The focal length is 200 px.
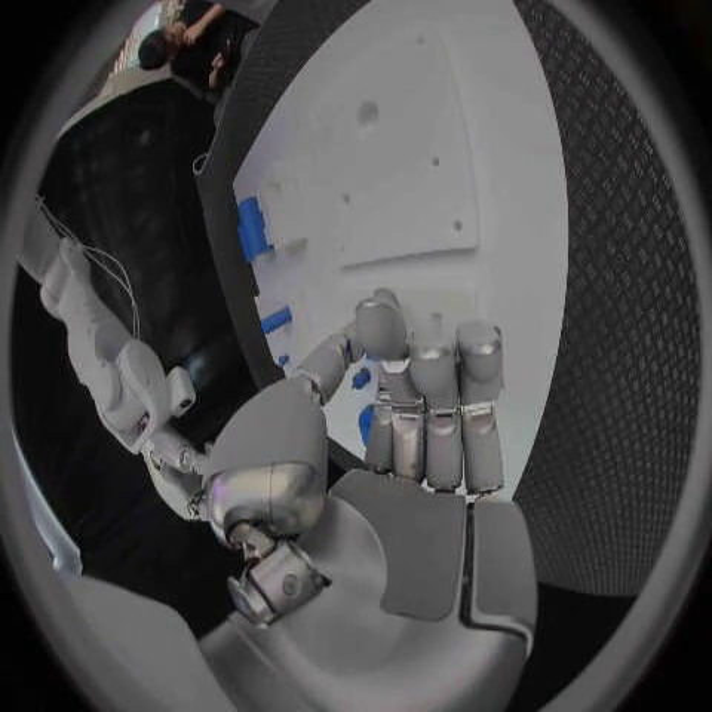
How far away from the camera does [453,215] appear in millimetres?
95

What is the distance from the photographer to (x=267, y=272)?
27.1 centimetres

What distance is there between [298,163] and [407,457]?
212 mm

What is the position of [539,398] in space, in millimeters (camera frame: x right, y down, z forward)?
(117, 22, 101)

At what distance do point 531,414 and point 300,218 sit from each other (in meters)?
0.235

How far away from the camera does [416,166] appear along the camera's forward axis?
0.312ft

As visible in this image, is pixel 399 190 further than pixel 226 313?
No

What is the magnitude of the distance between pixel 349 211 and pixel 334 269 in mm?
49

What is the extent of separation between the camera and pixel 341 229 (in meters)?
0.150

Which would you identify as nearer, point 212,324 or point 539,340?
point 539,340

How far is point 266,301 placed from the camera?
288 mm

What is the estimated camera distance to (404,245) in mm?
122

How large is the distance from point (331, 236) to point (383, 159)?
73mm

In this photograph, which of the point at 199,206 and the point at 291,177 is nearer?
the point at 291,177

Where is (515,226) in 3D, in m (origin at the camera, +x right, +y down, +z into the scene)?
(0.082, -0.055, 0.079)

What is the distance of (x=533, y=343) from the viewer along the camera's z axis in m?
0.094

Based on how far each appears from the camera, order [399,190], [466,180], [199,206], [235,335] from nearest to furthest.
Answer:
[466,180]
[399,190]
[199,206]
[235,335]

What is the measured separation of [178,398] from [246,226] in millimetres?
208

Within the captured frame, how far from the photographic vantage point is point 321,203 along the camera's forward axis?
0.513ft

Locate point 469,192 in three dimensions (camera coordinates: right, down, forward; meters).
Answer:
(0.058, -0.069, 0.084)

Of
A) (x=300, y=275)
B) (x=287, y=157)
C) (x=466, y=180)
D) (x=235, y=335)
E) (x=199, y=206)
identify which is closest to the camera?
(x=466, y=180)

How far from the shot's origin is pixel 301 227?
0.179m

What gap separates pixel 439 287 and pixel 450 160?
0.203 feet
